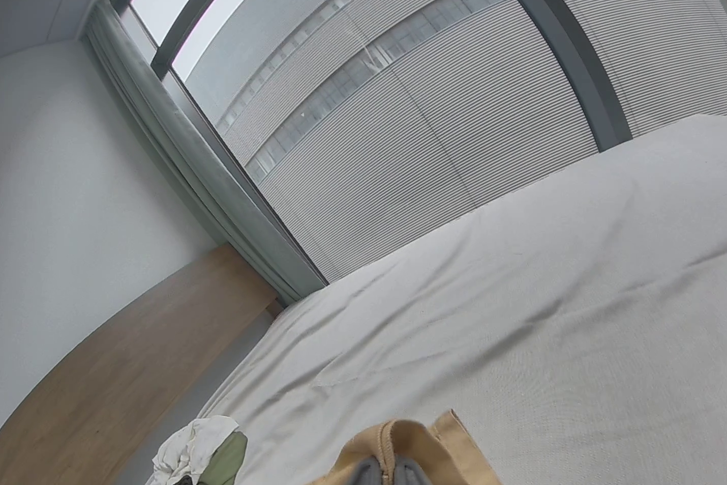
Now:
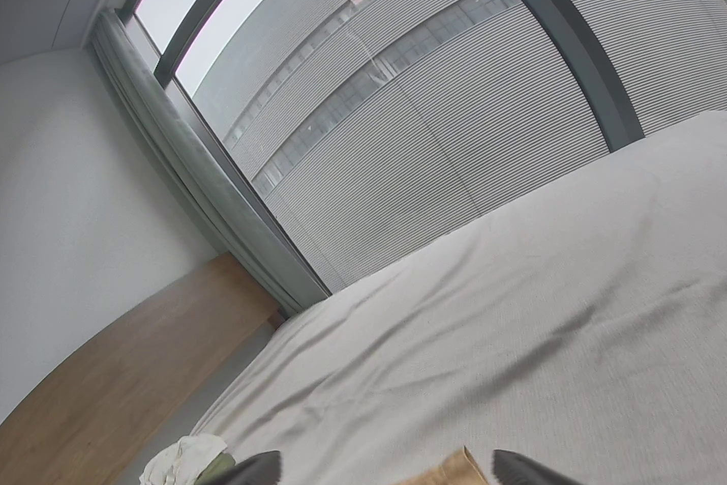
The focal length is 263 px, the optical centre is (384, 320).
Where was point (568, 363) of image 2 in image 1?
[536, 345]
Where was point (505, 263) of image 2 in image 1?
[491, 259]
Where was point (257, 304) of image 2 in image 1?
[257, 293]
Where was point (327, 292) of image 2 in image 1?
[324, 280]
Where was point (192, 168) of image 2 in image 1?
[192, 160]
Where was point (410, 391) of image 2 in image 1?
[407, 369]
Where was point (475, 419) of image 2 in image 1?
[460, 389]
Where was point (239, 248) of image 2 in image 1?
[238, 238]
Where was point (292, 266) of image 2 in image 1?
[290, 256]
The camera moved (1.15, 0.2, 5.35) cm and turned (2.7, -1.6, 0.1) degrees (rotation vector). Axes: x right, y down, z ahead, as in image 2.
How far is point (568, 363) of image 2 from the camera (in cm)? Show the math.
Same point in image 1: (536, 345)
Lens distortion: too large to triangulate
Depth by eye ≈ 19.0 cm
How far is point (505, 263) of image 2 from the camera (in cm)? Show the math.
Same point in image 1: (491, 259)
Lens distortion: too large to triangulate
Depth by eye ≈ 41.4 cm
